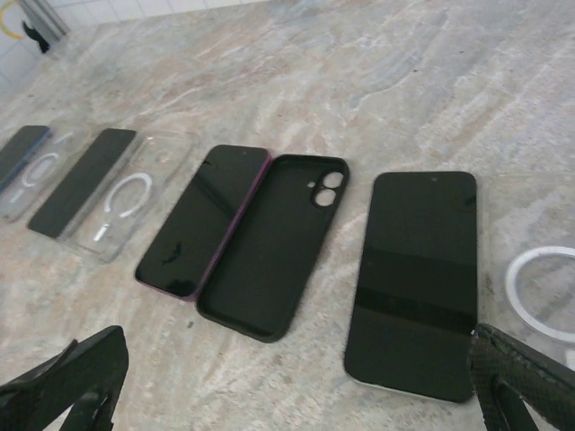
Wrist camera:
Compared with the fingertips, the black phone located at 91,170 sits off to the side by 23.0 cm to the left.
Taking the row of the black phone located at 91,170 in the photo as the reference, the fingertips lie below it.
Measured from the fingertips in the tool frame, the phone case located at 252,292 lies 3.0 cm to the left, 8.4 cm down and 12.8 cm forward.
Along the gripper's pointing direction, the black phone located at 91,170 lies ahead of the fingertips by 30.1 cm.
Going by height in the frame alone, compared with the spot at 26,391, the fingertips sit higher.
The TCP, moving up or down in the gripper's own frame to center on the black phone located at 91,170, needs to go 5.2 cm down.
